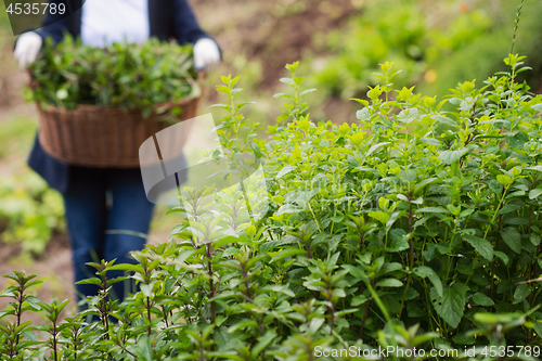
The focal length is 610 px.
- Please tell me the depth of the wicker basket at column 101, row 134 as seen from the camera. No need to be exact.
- In camera coordinates, the wicker basket at column 101, row 134 has a depth of 5 feet.
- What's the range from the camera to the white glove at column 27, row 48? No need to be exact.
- Relative to the camera, the white glove at column 27, row 48 sits at a depth of 5 feet.
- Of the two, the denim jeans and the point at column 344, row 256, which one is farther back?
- Of the denim jeans and the point at column 344, row 256, the camera is farther from the denim jeans.
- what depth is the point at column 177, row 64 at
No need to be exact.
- The camera depth at the point at column 177, row 64 is 6 feet.
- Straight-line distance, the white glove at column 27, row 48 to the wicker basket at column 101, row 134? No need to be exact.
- Between the white glove at column 27, row 48 and the wicker basket at column 101, row 134, the distance is 1 foot.
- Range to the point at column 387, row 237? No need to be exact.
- The range from the camera to the point at column 387, row 237 is 3 feet.
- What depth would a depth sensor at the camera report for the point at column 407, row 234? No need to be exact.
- The depth of the point at column 407, row 234 is 3 feet.
